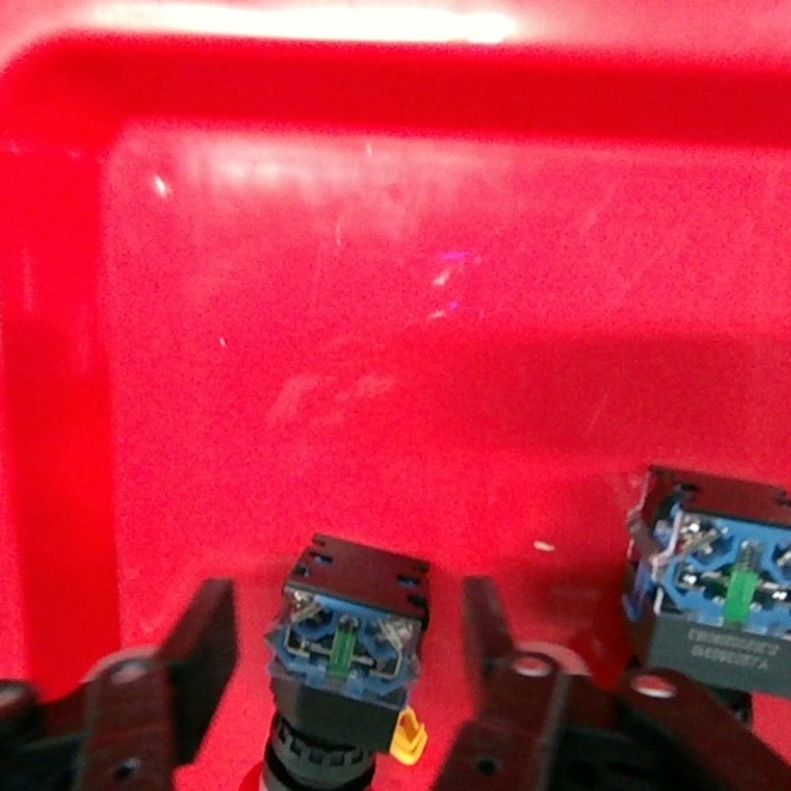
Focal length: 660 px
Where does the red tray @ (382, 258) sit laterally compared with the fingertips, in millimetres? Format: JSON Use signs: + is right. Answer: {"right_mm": 8}
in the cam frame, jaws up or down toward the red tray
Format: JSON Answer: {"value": "up"}
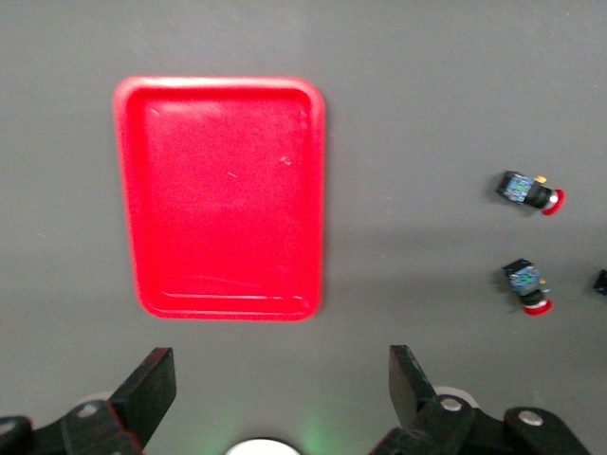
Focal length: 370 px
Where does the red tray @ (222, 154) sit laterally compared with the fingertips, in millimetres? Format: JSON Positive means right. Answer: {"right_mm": -105}
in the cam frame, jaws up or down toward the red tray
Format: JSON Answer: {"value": "up"}
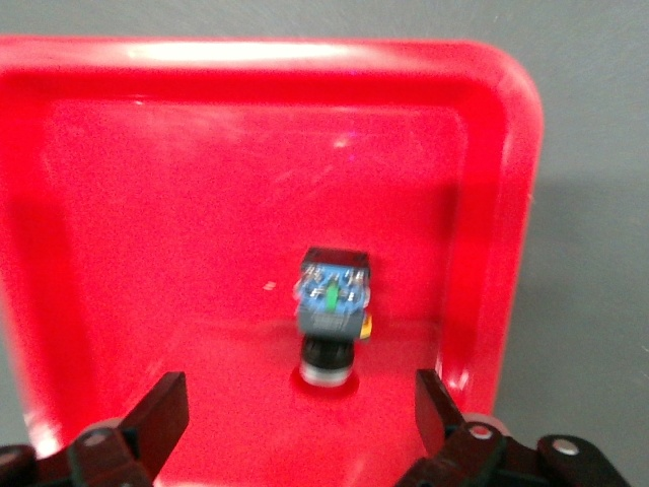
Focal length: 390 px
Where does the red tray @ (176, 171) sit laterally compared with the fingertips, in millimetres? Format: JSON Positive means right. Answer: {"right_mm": -69}
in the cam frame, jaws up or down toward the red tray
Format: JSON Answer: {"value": "up"}
